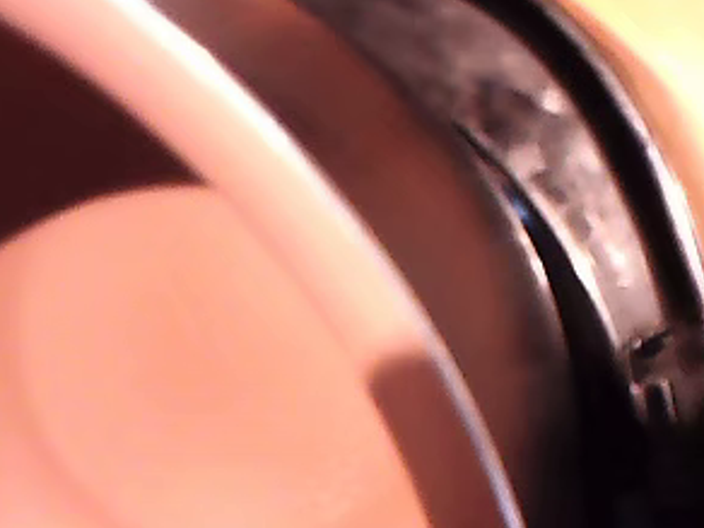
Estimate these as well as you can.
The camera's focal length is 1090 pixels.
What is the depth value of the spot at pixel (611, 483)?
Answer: 16.5 cm
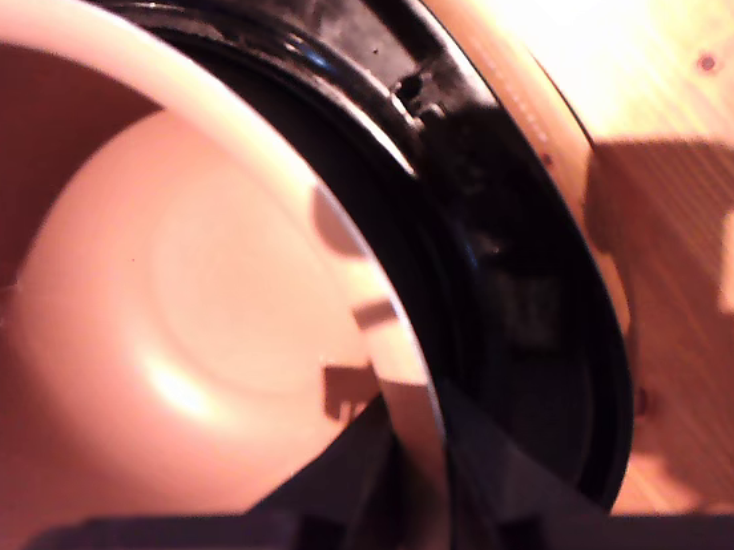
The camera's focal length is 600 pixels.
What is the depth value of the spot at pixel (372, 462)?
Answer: 9.5 cm
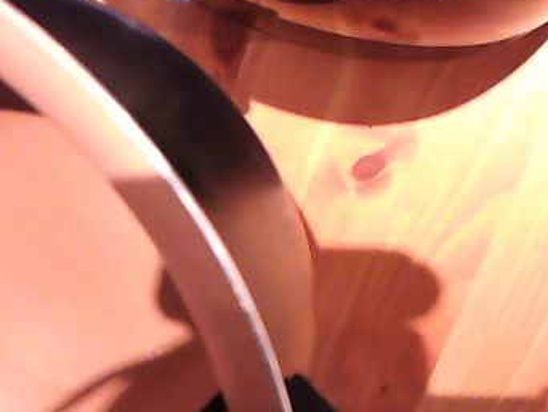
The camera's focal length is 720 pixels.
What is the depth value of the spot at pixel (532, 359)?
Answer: 34.9 cm
